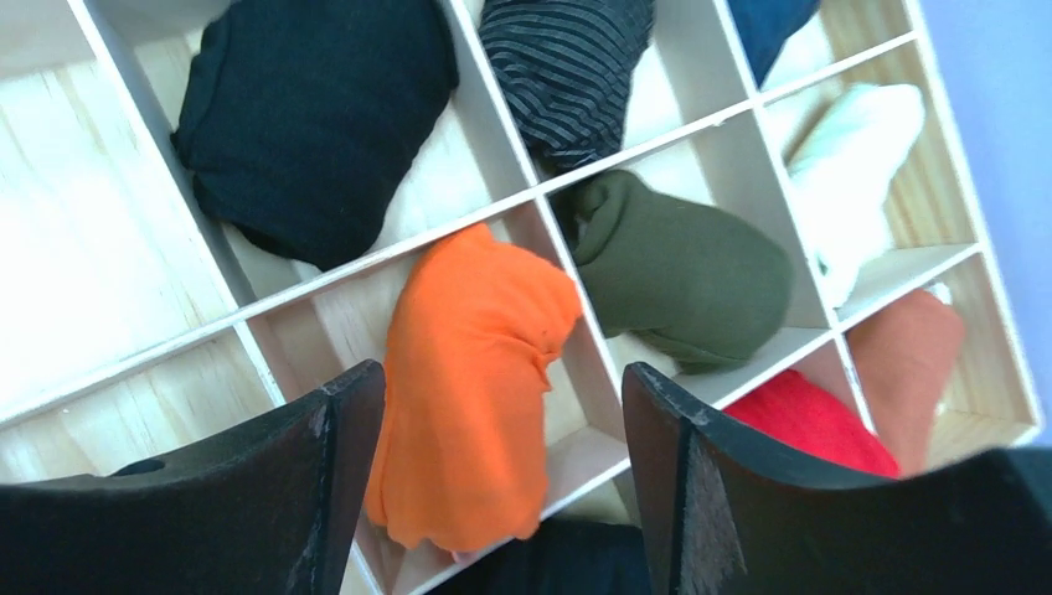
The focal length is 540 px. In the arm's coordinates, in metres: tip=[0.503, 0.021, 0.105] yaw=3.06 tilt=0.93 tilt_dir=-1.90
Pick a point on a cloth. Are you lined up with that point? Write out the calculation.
Cloth: at (323, 74)
Where the gripper would land if it went straight down: (479, 360)
Offset right in the picture ≈ -0.048 m
Offset up in the picture ≈ 0.091 m
Picture right, in the arm's axes = (cos(yaw), sin(yaw)) = (cos(3.06), sin(3.06)) = (-0.997, 0.082)
Picture up, in the arm's axes = (-sin(yaw), cos(yaw)) = (-0.082, -0.997)
Move = offset right × picture right + offset up × picture up = -0.048 × (-0.997, 0.082) + 0.091 × (-0.082, -0.997) = (0.040, -0.095) m
Goal = tip + move = (0.503, 0.021) + (0.040, -0.095) = (0.543, -0.074) m
Distance to move = √(0.040² + (-0.095)²) = 0.103 m
Lined up (within 0.02 m)? 0.103 ≥ 0.02, so no
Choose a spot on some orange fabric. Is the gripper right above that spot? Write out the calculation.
Orange fabric: at (488, 310)
Where the gripper would land if it went straight down: (479, 360)
Offset right in the picture ≈ 0.004 m
Offset up in the picture ≈ 0.016 m
Picture right, in the arm's axes = (cos(yaw), sin(yaw)) = (cos(3.06), sin(3.06)) = (-0.997, 0.082)
Picture up, in the arm's axes = (-sin(yaw), cos(yaw)) = (-0.082, -0.997)
Move = offset right × picture right + offset up × picture up = 0.004 × (-0.997, 0.082) + 0.016 × (-0.082, -0.997) = (-0.005, -0.016) m
Goal = tip + move = (0.503, 0.021) + (-0.005, -0.016) = (0.498, 0.005) m
Distance to move = √((-0.005)² + (-0.016)²) = 0.017 m
Lined up (within 0.02 m)? 0.017 < 0.02, so yes
